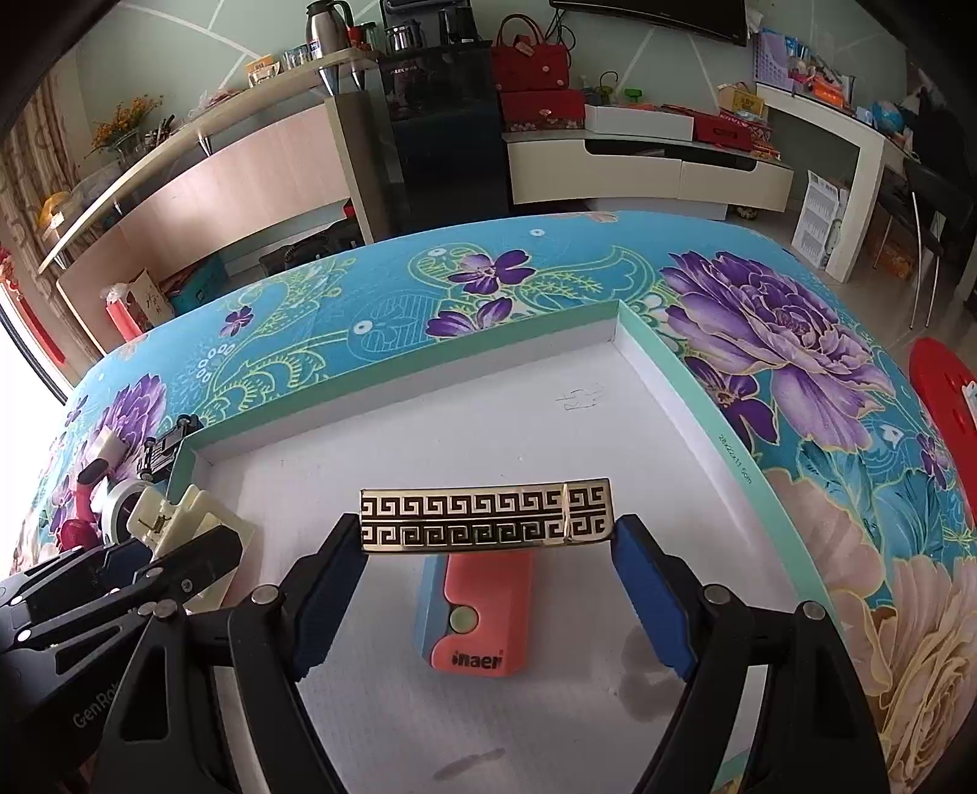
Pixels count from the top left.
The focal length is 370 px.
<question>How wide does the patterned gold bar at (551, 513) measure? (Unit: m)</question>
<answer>about 0.019 metres</answer>
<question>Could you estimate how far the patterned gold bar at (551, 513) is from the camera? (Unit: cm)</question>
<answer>about 11.0 centimetres</answer>
